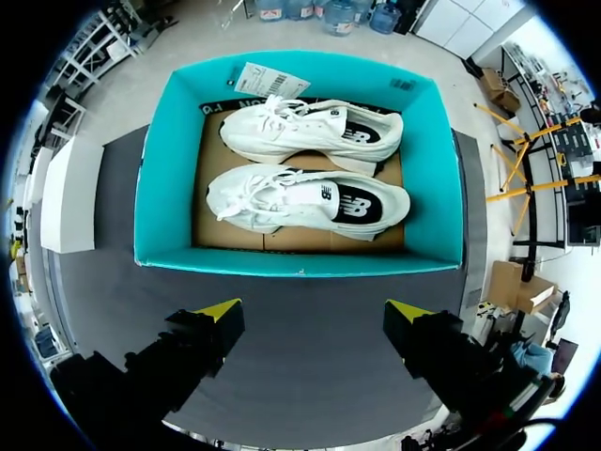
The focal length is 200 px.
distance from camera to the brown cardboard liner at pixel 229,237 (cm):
31.8
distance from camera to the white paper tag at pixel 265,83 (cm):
24.1
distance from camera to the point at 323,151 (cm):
29.3
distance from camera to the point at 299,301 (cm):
33.4
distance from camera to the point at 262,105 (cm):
25.0
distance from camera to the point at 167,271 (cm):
31.1
